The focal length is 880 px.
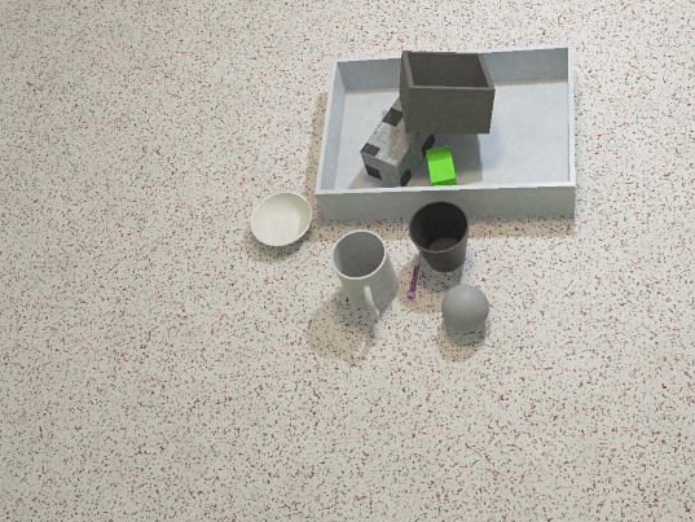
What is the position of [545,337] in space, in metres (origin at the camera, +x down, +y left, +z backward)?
(0.106, -0.275, -1.214)

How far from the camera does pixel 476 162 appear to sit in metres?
1.376

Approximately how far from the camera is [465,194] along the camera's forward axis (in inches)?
50.55

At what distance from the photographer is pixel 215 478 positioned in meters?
1.220

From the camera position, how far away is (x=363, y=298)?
4.135 ft

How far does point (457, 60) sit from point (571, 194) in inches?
11.19

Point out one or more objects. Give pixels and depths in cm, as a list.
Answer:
- box (395, 149): 134.0 cm
- block (440, 166): 132.2 cm
- cup (440, 233): 131.5 cm
- mug (361, 262): 131.8 cm

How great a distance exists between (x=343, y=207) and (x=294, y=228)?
0.300ft

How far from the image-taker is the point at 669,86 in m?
1.370

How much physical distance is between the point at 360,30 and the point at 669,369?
0.798 m

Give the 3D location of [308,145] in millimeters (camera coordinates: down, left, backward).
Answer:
(-189, 63, -1468)

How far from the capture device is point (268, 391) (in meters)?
1.267

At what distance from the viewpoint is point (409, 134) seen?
1.348 metres

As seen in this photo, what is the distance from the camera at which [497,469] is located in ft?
3.738

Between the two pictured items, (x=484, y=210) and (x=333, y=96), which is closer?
(x=484, y=210)

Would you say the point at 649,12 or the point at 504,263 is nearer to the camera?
the point at 504,263

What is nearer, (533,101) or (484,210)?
(484,210)

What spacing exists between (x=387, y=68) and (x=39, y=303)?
0.673 m
